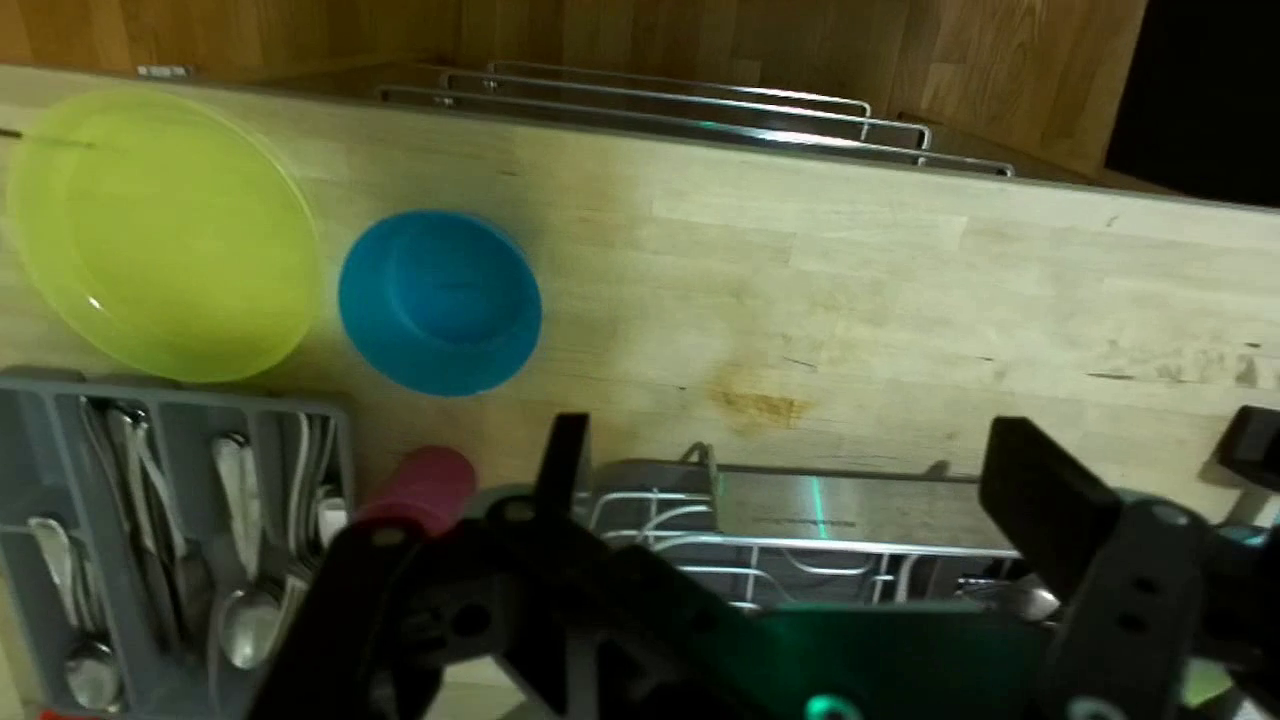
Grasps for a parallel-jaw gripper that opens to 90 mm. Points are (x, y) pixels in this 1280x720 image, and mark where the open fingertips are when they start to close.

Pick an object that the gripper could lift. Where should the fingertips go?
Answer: [[350, 227], [402, 264]]

